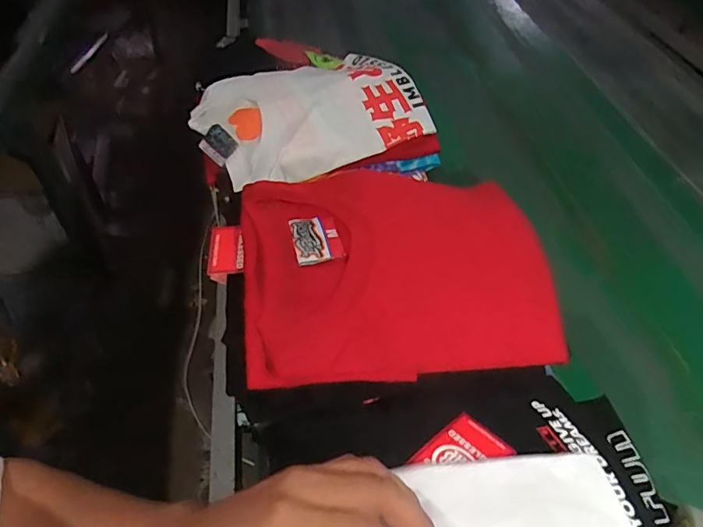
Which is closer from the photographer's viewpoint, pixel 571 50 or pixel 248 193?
pixel 248 193

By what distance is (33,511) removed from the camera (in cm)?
31.5

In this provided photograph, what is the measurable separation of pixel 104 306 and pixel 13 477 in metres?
1.618

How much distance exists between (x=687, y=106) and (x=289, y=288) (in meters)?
1.309

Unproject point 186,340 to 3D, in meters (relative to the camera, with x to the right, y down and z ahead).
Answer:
(-0.608, 0.283, 1.778)

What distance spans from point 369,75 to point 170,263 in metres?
1.384

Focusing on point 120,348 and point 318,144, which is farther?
point 120,348

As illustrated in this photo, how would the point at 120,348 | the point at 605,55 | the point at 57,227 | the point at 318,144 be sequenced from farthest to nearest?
the point at 120,348 > the point at 57,227 > the point at 605,55 > the point at 318,144

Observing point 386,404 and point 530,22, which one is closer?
point 386,404

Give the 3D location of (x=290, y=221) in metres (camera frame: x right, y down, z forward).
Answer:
(-0.052, -0.035, 0.408)

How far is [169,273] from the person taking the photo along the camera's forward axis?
1.807 meters

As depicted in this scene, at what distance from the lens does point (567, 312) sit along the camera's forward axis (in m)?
0.710

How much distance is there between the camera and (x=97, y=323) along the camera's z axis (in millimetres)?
1839

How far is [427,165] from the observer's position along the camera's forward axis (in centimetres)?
63.8

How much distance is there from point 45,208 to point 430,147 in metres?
1.516

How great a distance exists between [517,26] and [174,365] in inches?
63.50

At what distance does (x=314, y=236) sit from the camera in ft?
1.300

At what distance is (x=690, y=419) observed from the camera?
649 millimetres

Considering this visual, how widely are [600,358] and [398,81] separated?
19.00 inches

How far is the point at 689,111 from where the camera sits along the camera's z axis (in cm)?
119.7

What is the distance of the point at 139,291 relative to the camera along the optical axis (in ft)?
5.891

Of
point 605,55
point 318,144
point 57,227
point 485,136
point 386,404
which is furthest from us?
point 57,227

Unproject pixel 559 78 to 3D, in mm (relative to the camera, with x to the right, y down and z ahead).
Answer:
(558, -498, 1295)
